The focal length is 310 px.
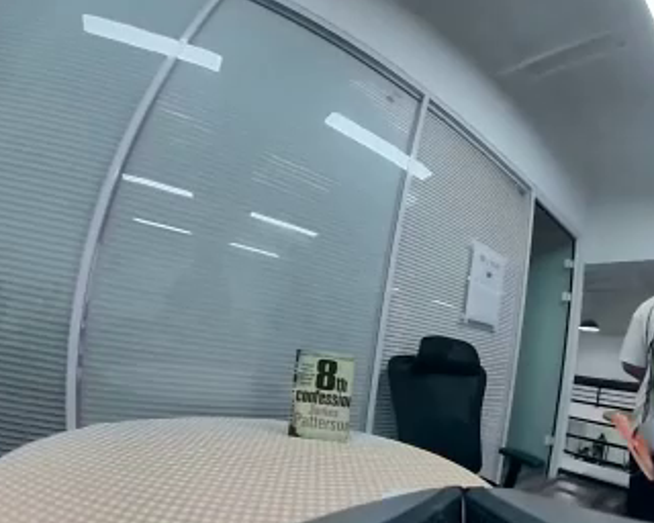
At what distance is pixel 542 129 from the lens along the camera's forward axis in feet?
6.965

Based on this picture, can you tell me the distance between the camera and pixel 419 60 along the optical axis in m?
1.626

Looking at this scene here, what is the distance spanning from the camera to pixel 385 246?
1.382 meters

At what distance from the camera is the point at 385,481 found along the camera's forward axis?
1.754 feet

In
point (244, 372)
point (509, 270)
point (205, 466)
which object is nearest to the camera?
point (205, 466)

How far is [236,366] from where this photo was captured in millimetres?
1065

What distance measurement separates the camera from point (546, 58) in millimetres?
1764

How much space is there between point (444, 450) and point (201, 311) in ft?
3.592

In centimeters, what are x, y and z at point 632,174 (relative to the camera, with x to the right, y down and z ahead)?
(265.8, -103.1, 197.7)

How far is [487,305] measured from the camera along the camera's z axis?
1.597 m

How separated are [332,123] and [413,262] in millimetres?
707

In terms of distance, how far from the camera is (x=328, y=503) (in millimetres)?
445

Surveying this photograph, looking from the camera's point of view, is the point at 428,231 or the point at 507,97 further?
the point at 507,97

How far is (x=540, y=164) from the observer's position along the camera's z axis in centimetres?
204.4

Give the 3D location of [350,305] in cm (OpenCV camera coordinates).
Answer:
(9.0, 17.6, 127.4)

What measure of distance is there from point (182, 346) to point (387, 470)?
754mm

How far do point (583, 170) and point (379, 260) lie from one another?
2.619 m

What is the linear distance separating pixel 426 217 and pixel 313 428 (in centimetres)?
110.6

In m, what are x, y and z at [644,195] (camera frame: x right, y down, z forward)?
(2.680, -0.815, 1.840)

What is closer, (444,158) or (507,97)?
(444,158)

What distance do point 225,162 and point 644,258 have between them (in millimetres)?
2922

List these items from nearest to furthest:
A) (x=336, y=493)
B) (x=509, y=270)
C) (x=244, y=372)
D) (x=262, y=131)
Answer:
(x=336, y=493) → (x=244, y=372) → (x=262, y=131) → (x=509, y=270)

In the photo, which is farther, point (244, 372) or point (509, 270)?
point (509, 270)
